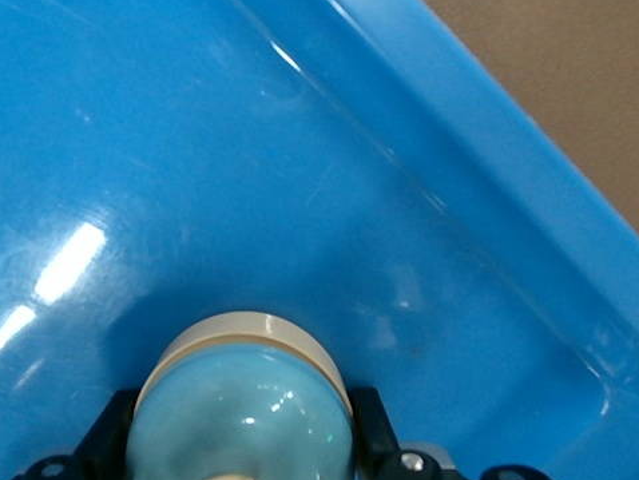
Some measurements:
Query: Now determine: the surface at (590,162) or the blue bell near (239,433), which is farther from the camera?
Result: The surface at (590,162).
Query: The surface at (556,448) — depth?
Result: Approx. 6.2 in.
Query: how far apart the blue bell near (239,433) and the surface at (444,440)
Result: Approx. 3.0 in.
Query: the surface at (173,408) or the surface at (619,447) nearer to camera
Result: The surface at (173,408).
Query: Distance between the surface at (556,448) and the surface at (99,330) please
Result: Approx. 5.4 in.
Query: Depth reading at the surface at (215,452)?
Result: Approx. 4.4 in.
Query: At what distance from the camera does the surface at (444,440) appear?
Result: Approx. 6.4 in.
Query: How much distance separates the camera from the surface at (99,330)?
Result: Approx. 5.8 in.
